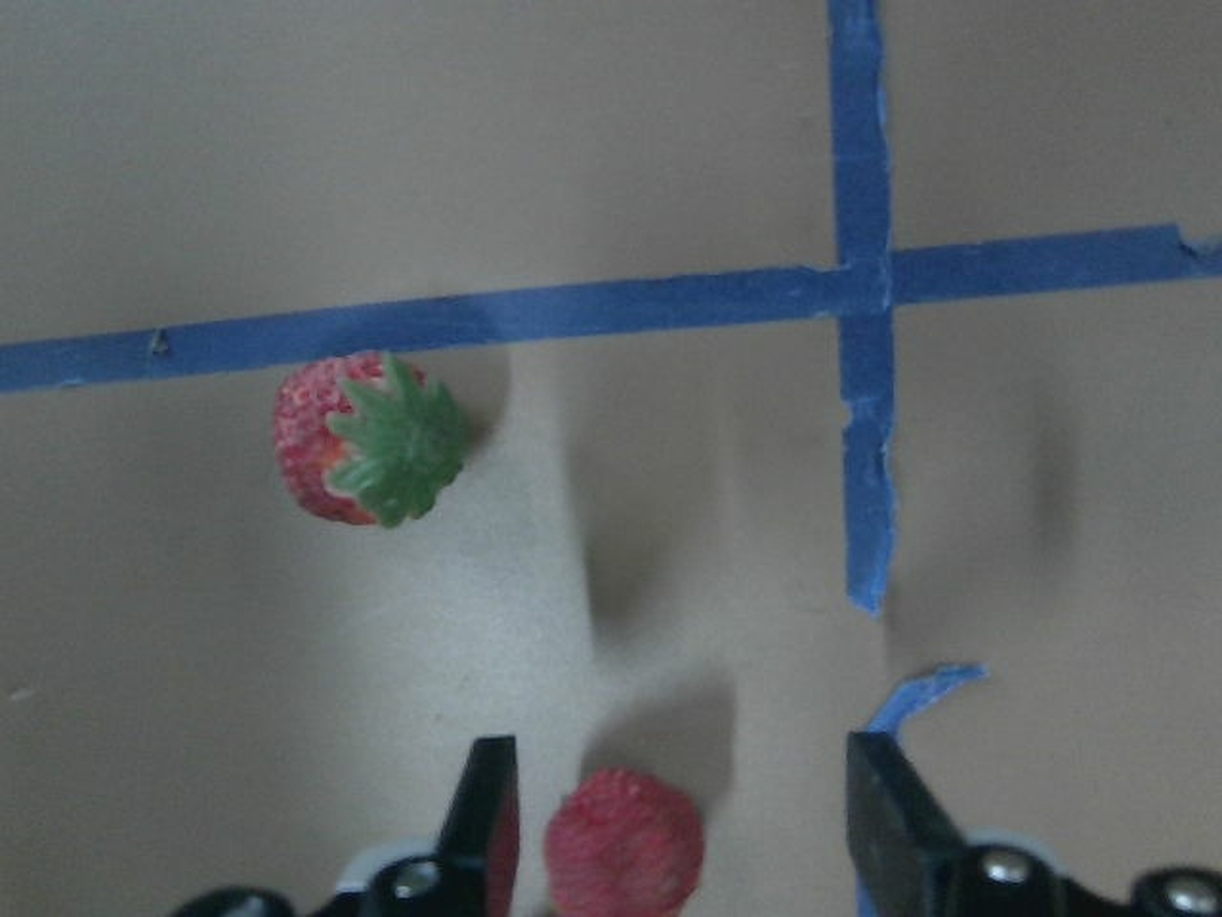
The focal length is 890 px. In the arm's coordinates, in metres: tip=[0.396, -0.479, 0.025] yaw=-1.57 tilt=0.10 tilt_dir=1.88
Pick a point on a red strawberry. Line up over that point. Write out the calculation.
Red strawberry: at (623, 841)
Going straight down, the gripper lands at: (683, 728)
Offset right in the picture ≈ -0.012 m
Offset up in the picture ≈ -0.017 m
Picture right, in the arm's axes = (cos(yaw), sin(yaw)) = (cos(-1.57), sin(-1.57)) = (0.001, -1.000)
Picture up, in the arm's axes = (-sin(yaw), cos(yaw)) = (1.000, 0.001)
Move = offset right × picture right + offset up × picture up = -0.012 × (0.001, -1.000) + (-0.017) × (1.000, 0.001) = (-0.017, 0.012) m
New position = tip + move = (0.396, -0.479) + (-0.017, 0.012) = (0.379, -0.467) m
Length of the move = √((-0.017)² + 0.012²) = 0.021 m
Lined up before the move (within 0.02 m)? 0.021 ≥ 0.02, so no
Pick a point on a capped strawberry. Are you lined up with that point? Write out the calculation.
Capped strawberry: at (369, 442)
Going straight down, the gripper lands at: (683, 728)
Offset right in the picture ≈ -0.050 m
Offset up in the picture ≈ 0.064 m
Picture right, in the arm's axes = (cos(yaw), sin(yaw)) = (cos(-1.57), sin(-1.57)) = (0.001, -1.000)
Picture up, in the arm's axes = (-sin(yaw), cos(yaw)) = (1.000, 0.001)
Move = offset right × picture right + offset up × picture up = -0.050 × (0.001, -1.000) + 0.064 × (1.000, 0.001) = (0.064, 0.050) m
New position = tip + move = (0.396, -0.479) + (0.064, 0.050) = (0.460, -0.429) m
Length of the move = √(0.064² + 0.050²) = 0.081 m
Lined up (within 0.02 m)? 0.081 ≥ 0.02, so no
